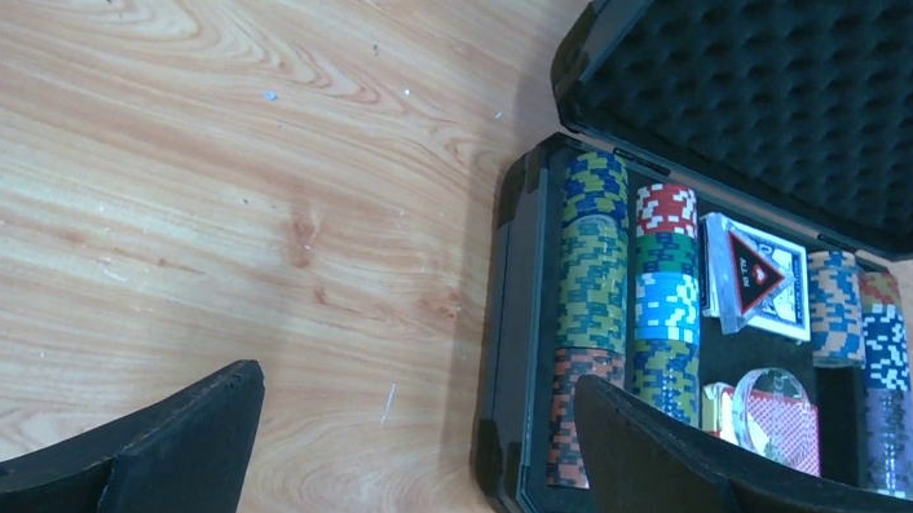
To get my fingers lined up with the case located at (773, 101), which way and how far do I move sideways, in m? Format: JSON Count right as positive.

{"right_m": 0.195}

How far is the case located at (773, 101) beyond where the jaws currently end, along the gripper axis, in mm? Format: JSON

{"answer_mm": 211}

